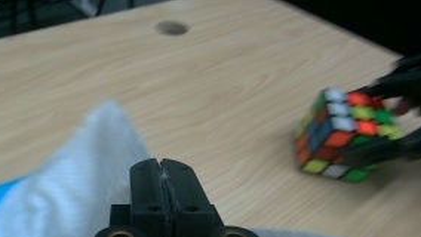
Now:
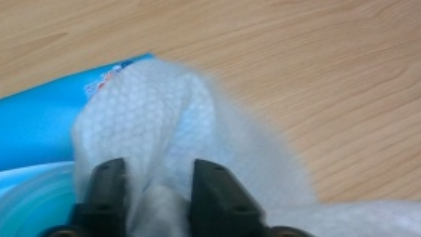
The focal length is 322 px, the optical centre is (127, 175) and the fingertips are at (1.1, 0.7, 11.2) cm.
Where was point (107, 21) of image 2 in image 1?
[26, 132]
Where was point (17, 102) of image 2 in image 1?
out of view
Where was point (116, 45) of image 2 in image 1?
[33, 151]
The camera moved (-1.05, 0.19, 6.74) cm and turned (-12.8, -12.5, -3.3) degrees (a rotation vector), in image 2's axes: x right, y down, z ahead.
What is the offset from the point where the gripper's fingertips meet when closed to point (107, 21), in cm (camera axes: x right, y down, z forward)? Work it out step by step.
In image 1: (26, 132)
Lens distortion: small
Without the rotation = (26, 132) rotated by (12.8, 12.5, 3.3) degrees = (101, 55)
Disparity in y = 55 - 21 = 34 px
Pixels from centre = 55 - 175 = -120 px
Depth = (focal length * move down - pixels from centre * move ahead) / disparity = (322 * 0.19 - (-120) * 6.74) / 34 = (61.18 - (-808.8)) / 34 = 869.98 / 34 = 25.6 cm
Right of the camera ~ -1.6 cm
Down from the camera ~ -12.4 cm
Offset = (right, down, depth) - fingertips = (-1.6, -12.4, 25.6) - (1.1, 0.7, 11.2) = (-2.7, -13.1, 14.4) cm
Between the fingers? no
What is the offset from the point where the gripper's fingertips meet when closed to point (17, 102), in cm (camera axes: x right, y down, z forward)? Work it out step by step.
In image 1: out of view, so can't triangulate
Depth ~ 13.4 cm
Right of the camera = (x - centre x) * depth / focal length = (17 - 127) * 13.4 / 322 = -4.6 cm
Down from the camera = (y - centre y) * depth / focal length = (102 - 175) * 13.4 / 322 = -3.0 cm
Offset = (right, down, depth) - fingertips = (-4.6, -3.0, 13.4) - (1.1, 0.7, 11.2) = (-5.7, -3.7, 2.2) cm
Between the fingers? no
